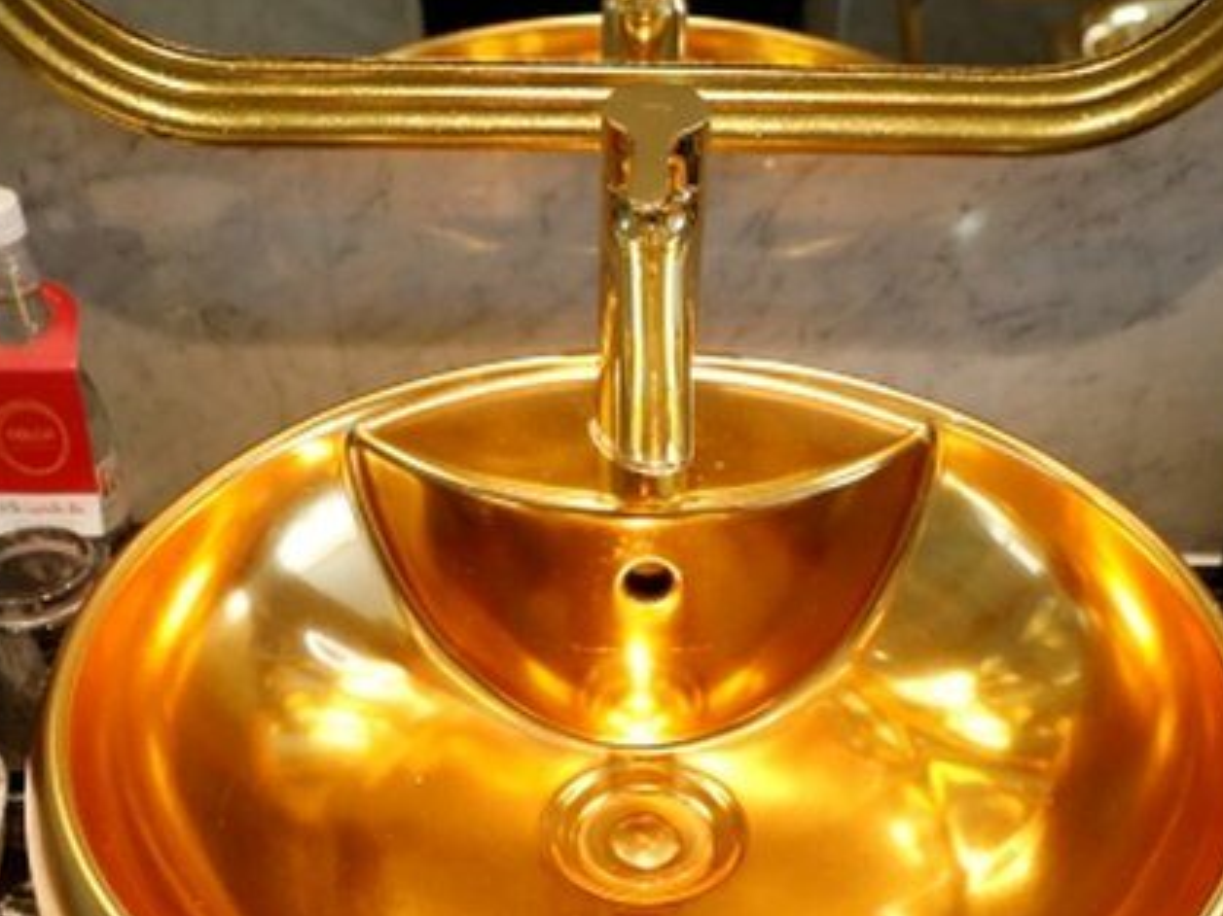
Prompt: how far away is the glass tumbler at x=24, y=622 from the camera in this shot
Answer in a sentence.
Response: I'd estimate 74.9 centimetres.

